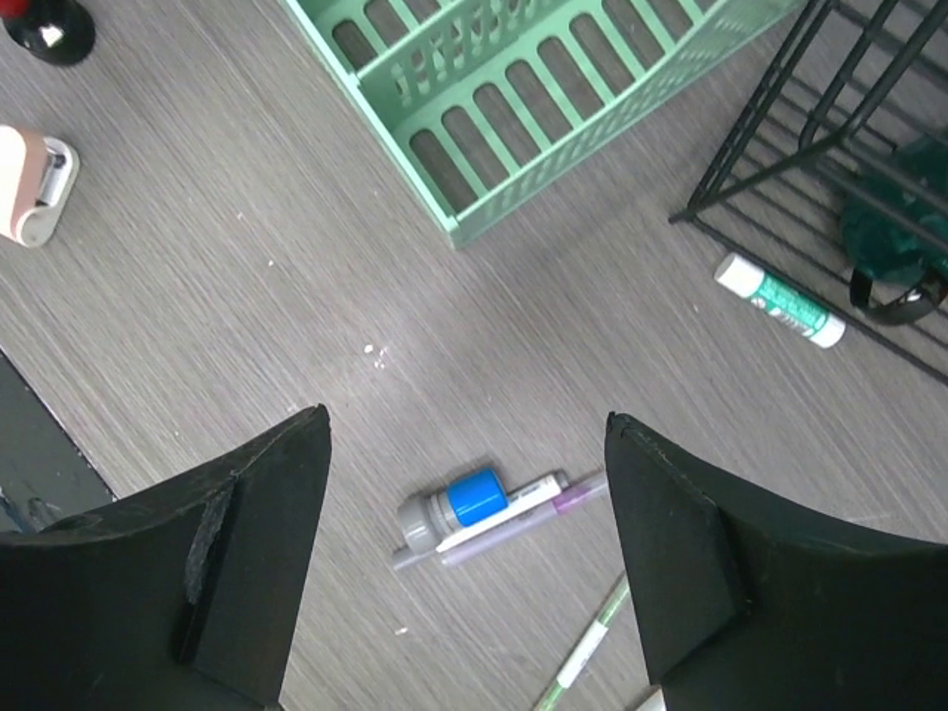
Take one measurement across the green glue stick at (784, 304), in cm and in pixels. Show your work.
Actual size ~ 8.4 cm
Edges: (721, 264), (839, 338)
Size in pixels = sqrt((839 - 721)**2 + (338 - 264)**2) = 139 px
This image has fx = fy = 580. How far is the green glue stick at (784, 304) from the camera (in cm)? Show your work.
Depth = focal length * actual size / size in pixels = 580 * 8.4 / 139 = 35.1 cm
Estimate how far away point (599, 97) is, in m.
0.35
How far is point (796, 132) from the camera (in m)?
0.35
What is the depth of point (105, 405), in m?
0.37
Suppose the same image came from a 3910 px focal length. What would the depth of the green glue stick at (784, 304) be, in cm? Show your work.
Depth = focal length * actual size / size in pixels = 3910 * 8.4 / 139 = 236.3 cm
